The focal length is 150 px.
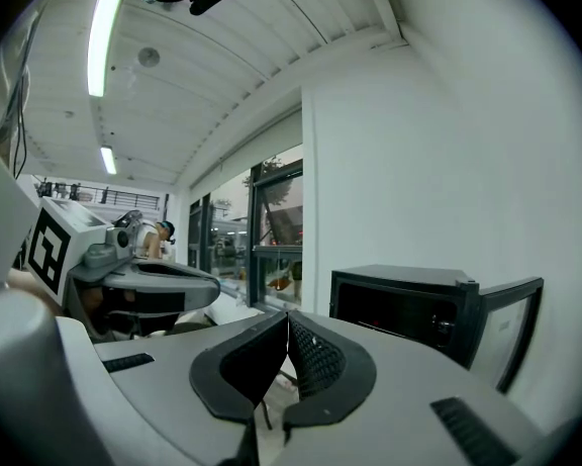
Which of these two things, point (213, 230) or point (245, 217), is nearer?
point (245, 217)

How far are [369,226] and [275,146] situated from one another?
1.182 meters

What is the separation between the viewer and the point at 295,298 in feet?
4.386

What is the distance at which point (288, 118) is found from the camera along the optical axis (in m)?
1.293

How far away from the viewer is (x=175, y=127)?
153.7cm

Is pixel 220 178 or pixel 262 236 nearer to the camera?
pixel 262 236

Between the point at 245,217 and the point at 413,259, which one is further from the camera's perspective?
the point at 245,217

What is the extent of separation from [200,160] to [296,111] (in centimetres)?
174.2

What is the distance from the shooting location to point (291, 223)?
52.18 inches

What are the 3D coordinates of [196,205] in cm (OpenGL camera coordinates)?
(-182.9, 54.2, -267.0)

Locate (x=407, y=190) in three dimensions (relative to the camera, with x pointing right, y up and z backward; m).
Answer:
(0.533, 0.198, -0.593)

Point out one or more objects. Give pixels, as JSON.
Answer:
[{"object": "fridge", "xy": [412, 304]}]

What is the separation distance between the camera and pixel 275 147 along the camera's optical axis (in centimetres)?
137.3

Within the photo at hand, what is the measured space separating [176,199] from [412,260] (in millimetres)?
4081

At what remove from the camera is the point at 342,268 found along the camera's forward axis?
2.504 feet

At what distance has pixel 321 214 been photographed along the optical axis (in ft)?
2.796

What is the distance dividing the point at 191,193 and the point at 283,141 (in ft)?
8.242

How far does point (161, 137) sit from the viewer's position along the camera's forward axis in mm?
1632
